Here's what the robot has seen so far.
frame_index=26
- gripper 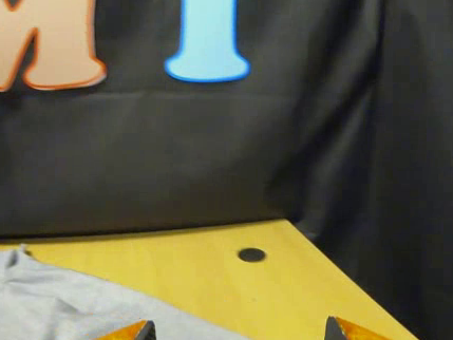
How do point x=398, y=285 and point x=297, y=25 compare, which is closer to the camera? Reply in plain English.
Of point x=398, y=285 and point x=297, y=25, the one in front from the camera's view is point x=297, y=25.
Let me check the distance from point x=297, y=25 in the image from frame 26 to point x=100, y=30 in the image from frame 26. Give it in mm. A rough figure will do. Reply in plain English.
Taking depth into account, point x=297, y=25 in the image from frame 26 and point x=100, y=30 in the image from frame 26 are 482 millimetres apart.
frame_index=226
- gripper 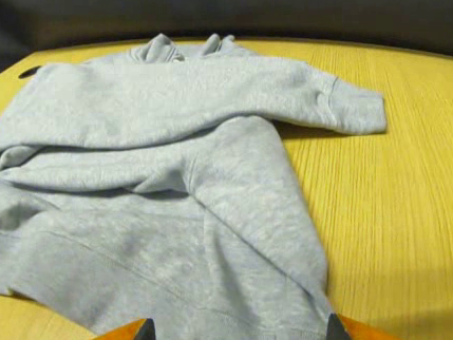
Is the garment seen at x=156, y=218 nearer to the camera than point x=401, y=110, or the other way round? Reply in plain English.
Of point x=401, y=110 and the garment seen at x=156, y=218, nearest the camera position is the garment seen at x=156, y=218.
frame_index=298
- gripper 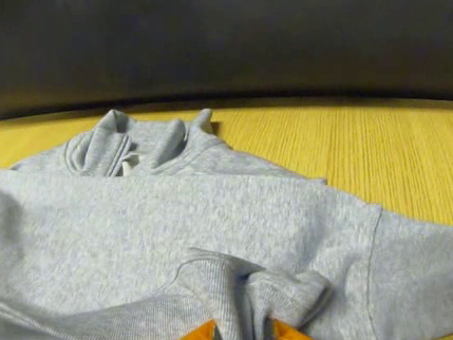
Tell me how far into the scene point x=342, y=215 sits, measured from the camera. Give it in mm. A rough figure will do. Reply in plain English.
The distance from the camera to point x=342, y=215 is 200 millimetres.
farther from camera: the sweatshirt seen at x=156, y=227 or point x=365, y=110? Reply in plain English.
Depth comparison of the sweatshirt seen at x=156, y=227 and point x=365, y=110: the farther is point x=365, y=110.
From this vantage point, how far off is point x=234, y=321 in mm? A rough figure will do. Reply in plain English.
Looking through the camera, point x=234, y=321 is about 127 millimetres away.
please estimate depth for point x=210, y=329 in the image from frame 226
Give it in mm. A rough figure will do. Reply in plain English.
The photo places point x=210, y=329 in the image from frame 226 at a depth of 166 millimetres.
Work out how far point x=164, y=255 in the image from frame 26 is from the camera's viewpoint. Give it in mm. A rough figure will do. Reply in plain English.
The distance between the lens and point x=164, y=255 in the image from frame 26 is 635 millimetres.
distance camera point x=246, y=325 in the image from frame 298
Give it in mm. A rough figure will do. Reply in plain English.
Along the camera's viewing axis, point x=246, y=325 in the image from frame 298 is 132 millimetres out.
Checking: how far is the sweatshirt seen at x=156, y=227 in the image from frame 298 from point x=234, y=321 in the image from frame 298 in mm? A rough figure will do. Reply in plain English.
Taking depth into account, the sweatshirt seen at x=156, y=227 in the image from frame 298 and point x=234, y=321 in the image from frame 298 are 111 millimetres apart.
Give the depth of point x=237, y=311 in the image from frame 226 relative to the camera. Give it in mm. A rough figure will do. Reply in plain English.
Relative to the camera, point x=237, y=311 in the image from frame 226 sits at a depth of 173 millimetres.
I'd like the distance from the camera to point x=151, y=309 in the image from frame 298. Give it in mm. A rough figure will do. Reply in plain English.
The camera sees point x=151, y=309 in the image from frame 298 at a depth of 161 millimetres.
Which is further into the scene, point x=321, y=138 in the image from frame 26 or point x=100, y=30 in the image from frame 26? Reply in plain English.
When point x=321, y=138 in the image from frame 26 and point x=100, y=30 in the image from frame 26 are compared by camera distance, the farther is point x=321, y=138 in the image from frame 26.
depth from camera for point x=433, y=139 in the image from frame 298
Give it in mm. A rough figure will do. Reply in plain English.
The camera sees point x=433, y=139 in the image from frame 298 at a depth of 264 millimetres.
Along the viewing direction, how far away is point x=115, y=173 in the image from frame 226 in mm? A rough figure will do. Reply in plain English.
The depth of point x=115, y=173 in the image from frame 226 is 265 millimetres.
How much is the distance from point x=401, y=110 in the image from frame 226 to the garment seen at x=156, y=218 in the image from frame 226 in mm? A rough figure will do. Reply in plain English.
From point x=401, y=110 in the image from frame 226 to the garment seen at x=156, y=218 in the image from frame 226 it is 275 millimetres.
